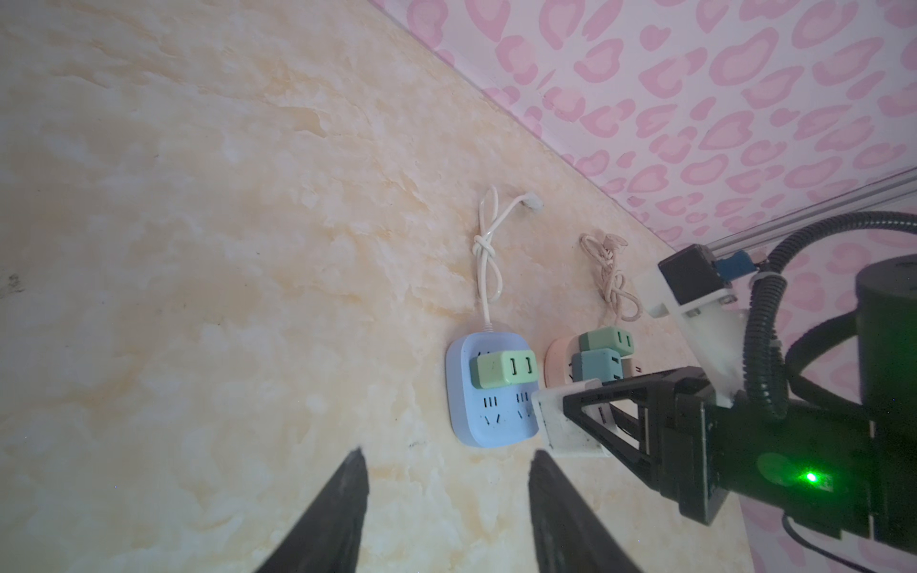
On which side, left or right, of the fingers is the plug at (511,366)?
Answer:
right
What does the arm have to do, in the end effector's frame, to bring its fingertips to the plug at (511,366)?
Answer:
right 56 mm; down 86 mm; forward 146 mm
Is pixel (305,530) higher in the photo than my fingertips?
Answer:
no
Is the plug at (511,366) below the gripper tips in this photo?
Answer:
no
